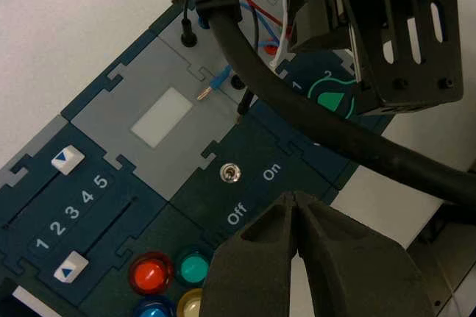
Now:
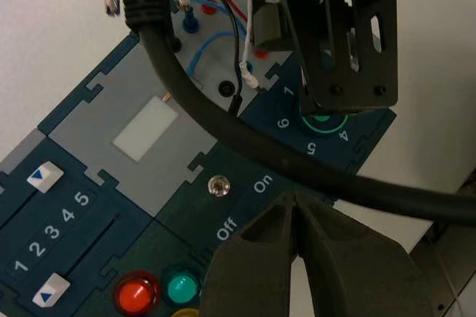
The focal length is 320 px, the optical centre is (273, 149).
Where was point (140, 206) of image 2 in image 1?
[155, 190]
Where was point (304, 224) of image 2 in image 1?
on the gripper
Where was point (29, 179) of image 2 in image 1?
[53, 161]
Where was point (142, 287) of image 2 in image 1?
[156, 267]
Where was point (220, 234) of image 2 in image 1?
[230, 218]
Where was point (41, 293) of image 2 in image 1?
[62, 269]
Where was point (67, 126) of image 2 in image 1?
[88, 113]
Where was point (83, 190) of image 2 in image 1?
[102, 173]
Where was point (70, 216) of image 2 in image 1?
[90, 198]
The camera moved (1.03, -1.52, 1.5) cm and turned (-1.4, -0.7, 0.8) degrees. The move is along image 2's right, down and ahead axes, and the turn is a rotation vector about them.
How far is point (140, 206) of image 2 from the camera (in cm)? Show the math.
Match in image 1: (155, 190)
Lens distortion: small
Without the rotation = (155, 190) rotated by (1.4, 0.7, -0.8) degrees = (160, 184)
Parallax in y = 184 − 206 = -22 px
Pixels from centre = 184 − 149 = 35 px
Depth = (focal length × move down − pixels from centre × move ahead) ÷ parallax = (320 × (-1.52) − 35 × 1.5) ÷ (-22) = (-486.4 − 52.5) ÷ (-22) = -538.9 ÷ (-22) = 24.5 cm
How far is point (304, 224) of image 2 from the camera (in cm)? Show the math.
Match in image 1: it moves with the camera, so can't triangulate
Depth by eye ≈ 11.4 cm
